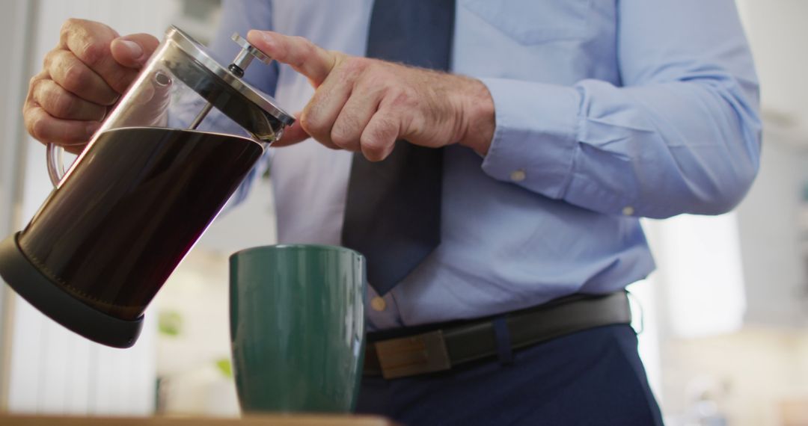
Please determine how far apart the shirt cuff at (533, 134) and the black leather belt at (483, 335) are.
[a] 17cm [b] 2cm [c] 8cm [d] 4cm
a
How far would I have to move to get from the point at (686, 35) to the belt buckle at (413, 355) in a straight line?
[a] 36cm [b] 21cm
a
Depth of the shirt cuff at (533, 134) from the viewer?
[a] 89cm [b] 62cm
a
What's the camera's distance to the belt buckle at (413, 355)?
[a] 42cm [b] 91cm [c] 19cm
b
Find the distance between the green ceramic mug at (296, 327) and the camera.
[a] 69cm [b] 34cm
a
